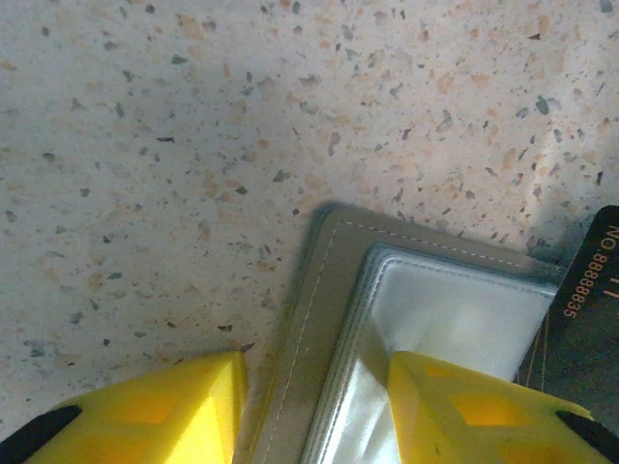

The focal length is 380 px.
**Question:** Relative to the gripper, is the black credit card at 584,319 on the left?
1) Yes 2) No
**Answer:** 2

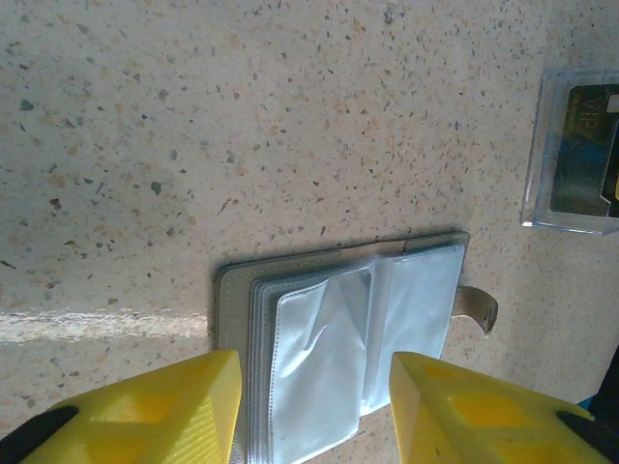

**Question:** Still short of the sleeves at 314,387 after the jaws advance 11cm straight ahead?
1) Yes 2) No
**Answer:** 2

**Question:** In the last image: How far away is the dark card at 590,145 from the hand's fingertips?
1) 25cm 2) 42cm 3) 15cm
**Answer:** 1

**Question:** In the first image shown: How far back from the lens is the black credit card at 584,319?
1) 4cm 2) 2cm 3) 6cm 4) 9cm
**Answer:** 4

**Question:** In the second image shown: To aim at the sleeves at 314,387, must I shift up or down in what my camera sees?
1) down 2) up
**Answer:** 1

